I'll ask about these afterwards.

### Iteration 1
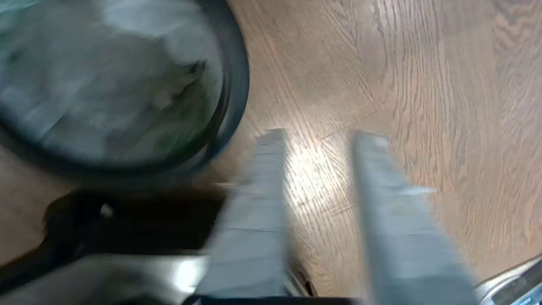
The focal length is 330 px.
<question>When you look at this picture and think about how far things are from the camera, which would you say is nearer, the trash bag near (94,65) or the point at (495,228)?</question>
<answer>the trash bag near (94,65)</answer>
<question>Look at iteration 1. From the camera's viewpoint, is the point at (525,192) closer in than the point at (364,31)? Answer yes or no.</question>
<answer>no</answer>

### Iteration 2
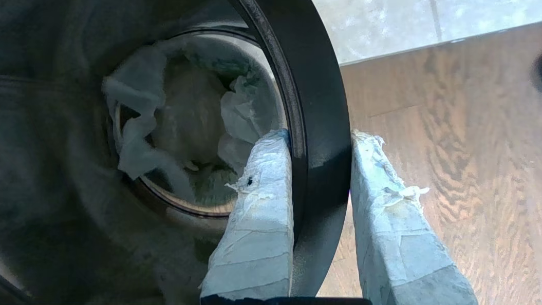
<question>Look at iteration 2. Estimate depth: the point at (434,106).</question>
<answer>~78.2 centimeters</answer>

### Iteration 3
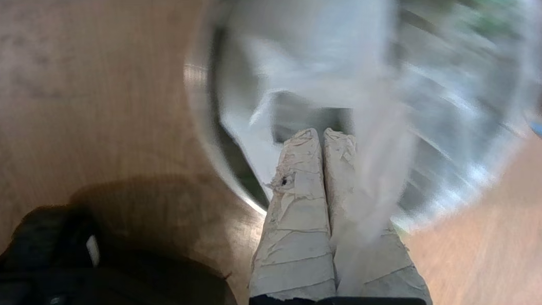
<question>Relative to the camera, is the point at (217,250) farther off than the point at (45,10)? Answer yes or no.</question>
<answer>yes</answer>

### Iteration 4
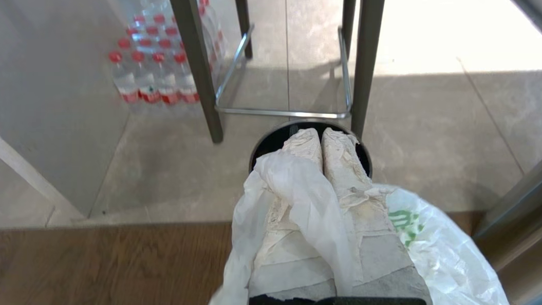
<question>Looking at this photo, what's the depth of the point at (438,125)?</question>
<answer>~97.7 centimeters</answer>
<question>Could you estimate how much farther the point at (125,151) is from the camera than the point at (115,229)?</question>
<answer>~16.2 centimeters</answer>
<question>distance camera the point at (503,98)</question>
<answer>~102.8 centimeters</answer>

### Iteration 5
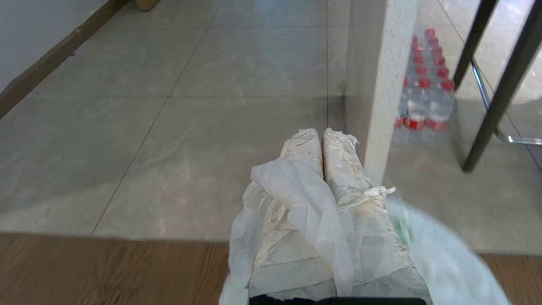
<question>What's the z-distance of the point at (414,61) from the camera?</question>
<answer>~99.2 centimeters</answer>
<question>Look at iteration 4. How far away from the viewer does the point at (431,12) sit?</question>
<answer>~137.9 centimeters</answer>

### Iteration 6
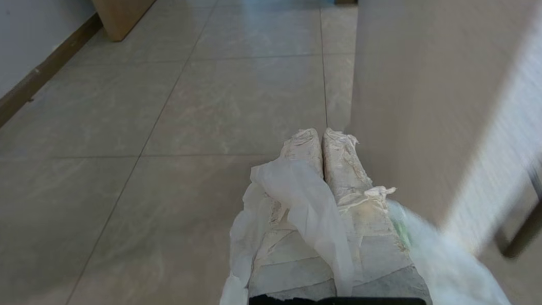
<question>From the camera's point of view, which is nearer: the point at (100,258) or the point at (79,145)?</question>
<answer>the point at (100,258)</answer>
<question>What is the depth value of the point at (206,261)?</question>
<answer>~81.4 centimeters</answer>
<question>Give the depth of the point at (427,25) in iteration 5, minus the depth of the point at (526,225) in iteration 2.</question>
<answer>77.2 centimeters</answer>
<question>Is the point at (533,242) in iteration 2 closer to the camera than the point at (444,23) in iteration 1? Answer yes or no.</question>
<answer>no</answer>
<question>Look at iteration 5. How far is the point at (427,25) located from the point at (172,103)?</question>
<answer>~125.5 centimeters</answer>
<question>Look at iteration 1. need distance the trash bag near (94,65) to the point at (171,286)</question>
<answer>~34.6 centimeters</answer>
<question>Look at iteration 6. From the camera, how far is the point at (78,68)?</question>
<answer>~159.8 centimeters</answer>
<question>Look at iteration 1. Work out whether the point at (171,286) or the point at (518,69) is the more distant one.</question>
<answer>the point at (518,69)</answer>
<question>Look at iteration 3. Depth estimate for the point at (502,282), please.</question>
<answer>~65.9 centimeters</answer>
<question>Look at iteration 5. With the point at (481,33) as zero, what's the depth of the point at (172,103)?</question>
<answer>~25.6 centimeters</answer>
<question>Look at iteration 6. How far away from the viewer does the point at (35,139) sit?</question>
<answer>~123.5 centimeters</answer>
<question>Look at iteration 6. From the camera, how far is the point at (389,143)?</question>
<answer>~43.5 centimeters</answer>
